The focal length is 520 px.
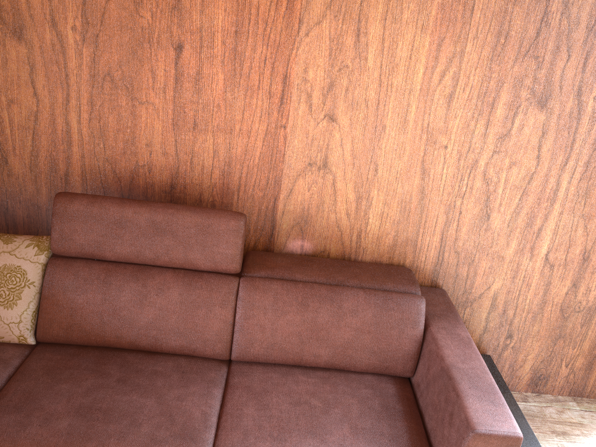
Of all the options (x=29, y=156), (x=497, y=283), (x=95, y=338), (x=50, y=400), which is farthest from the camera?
(x=497, y=283)

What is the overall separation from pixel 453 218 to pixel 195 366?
1067 mm

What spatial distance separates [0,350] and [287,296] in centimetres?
91

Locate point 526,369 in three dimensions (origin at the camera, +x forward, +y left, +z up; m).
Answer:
(2.21, -0.94, -0.62)

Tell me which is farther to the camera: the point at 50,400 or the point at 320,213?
the point at 320,213

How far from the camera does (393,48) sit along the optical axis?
5.61 feet

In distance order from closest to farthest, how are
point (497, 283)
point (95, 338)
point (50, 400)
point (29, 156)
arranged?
point (50, 400) < point (95, 338) < point (29, 156) < point (497, 283)

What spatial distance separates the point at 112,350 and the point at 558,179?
5.49 ft

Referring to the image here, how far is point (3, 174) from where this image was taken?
6.08ft

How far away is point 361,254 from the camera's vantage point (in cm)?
200

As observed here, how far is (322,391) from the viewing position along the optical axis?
1.62 metres

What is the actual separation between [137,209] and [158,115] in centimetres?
34

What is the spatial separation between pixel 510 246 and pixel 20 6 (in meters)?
1.90

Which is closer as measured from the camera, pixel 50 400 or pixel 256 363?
pixel 50 400

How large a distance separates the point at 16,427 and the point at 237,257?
30.5 inches

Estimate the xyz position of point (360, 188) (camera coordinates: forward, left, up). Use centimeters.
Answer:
(189, -20, 14)

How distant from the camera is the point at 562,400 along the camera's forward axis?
2244 mm

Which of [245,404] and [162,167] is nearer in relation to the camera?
[245,404]

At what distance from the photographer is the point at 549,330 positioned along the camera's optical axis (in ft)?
7.02

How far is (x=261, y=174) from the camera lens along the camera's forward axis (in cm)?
187

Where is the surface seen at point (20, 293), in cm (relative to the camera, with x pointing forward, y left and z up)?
(164, 91, -21)

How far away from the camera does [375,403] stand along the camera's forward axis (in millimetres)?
1598

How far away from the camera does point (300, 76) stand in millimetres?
1741
